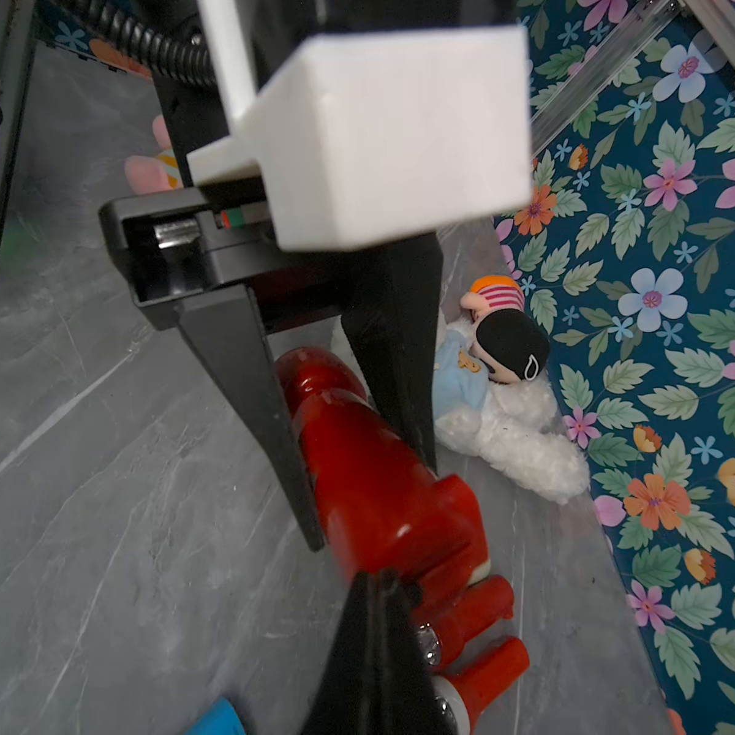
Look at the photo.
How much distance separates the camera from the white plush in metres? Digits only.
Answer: 0.438
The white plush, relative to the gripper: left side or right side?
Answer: right
